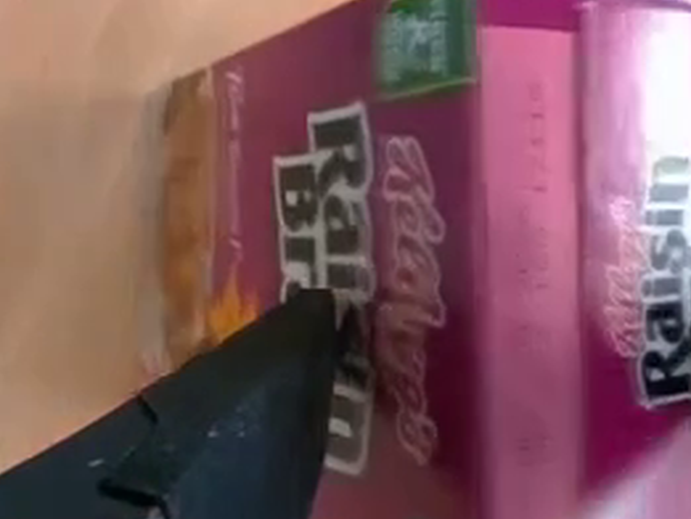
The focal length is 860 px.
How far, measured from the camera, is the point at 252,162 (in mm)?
146

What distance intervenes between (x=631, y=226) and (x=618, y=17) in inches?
0.92

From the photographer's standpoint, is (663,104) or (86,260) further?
(86,260)

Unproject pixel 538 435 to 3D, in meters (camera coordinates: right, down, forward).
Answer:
(0.021, 0.019, 0.091)

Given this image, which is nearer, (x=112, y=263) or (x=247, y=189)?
(x=247, y=189)

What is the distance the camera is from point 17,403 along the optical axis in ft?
0.627

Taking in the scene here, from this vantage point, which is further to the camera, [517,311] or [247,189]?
[247,189]

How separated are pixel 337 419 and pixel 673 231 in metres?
0.050

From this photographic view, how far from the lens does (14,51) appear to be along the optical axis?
18.8 centimetres

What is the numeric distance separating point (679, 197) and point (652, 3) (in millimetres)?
22

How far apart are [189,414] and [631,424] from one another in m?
0.049

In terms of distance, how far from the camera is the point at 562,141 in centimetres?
9.0

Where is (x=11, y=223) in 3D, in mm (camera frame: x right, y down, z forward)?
(-68, -8, 190)

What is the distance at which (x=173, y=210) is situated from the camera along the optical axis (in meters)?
0.194

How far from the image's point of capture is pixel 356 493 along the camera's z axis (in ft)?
0.367

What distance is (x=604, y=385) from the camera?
9.4cm

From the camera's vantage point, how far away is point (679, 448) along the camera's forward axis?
0.097 meters

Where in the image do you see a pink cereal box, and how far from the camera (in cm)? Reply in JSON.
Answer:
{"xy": [424, 300], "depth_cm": 9.7}
